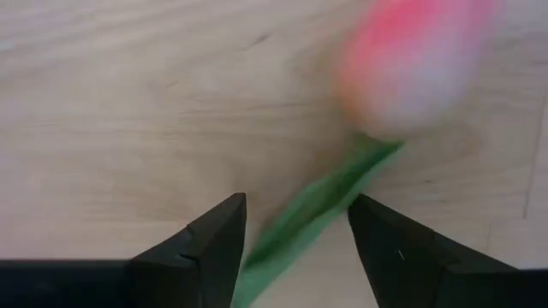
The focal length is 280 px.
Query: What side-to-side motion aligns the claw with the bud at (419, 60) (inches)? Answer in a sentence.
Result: Taken left-right from the claw, the bud at (419, 60) is located 1.2 in right.
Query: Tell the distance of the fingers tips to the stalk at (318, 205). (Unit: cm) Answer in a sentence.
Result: Measured from the fingertips, the stalk at (318, 205) is 1.5 cm away.
